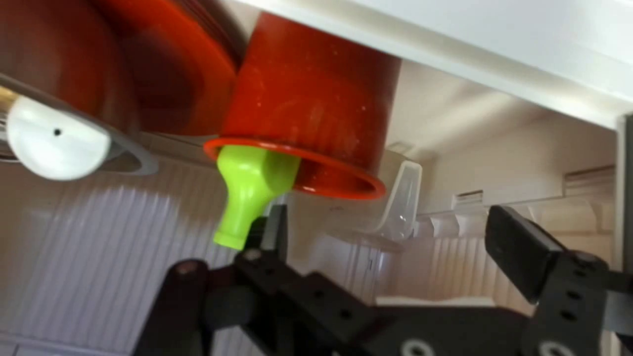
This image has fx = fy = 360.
1. Looking at this photo, what's the depth of point x=585, y=320? (Unit: centimetres)
About 8.4 centimetres
2. Looking at this photo, what's the depth of point x=483, y=260? (Unit: centimetres)
About 26.4 centimetres
3. Looking at this photo, what's the depth of point x=339, y=312? (Unit: centimetres)
About 8.5 centimetres
